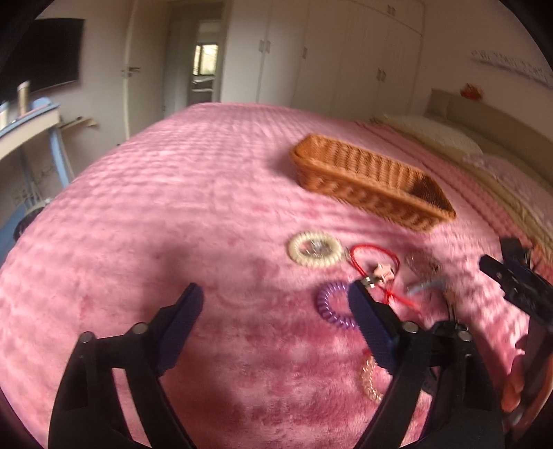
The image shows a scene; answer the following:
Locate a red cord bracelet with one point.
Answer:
(373, 263)

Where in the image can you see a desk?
[28,127]

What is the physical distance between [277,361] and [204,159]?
362 mm

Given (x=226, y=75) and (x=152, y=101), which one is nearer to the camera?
(x=226, y=75)

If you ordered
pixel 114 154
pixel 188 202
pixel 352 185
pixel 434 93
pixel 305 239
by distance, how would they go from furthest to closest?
pixel 434 93 → pixel 114 154 → pixel 352 185 → pixel 188 202 → pixel 305 239

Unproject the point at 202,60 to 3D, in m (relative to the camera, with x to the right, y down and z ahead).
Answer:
(-1.639, -3.719, 3.398)

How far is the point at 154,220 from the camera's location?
8.70 inches

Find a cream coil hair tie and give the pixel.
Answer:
(315,254)

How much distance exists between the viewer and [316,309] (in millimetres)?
168

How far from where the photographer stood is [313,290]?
18.3 centimetres

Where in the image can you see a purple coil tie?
(333, 305)

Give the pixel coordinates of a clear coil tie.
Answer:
(368, 380)

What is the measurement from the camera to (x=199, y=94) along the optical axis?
3.68 metres

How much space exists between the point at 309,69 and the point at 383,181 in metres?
1.87

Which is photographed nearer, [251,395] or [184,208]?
[251,395]

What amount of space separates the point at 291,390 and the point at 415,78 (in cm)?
284.9

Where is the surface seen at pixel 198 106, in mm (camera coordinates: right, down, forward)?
(-445, -695, 1009)

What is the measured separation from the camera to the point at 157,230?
0.21 meters

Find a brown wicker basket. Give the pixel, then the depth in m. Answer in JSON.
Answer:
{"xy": [373, 183], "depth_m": 0.263}

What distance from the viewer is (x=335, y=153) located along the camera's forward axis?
0.42 m

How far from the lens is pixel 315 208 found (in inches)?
11.63

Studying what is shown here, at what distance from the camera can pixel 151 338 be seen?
0.06 meters

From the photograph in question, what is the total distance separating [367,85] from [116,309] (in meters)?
2.47
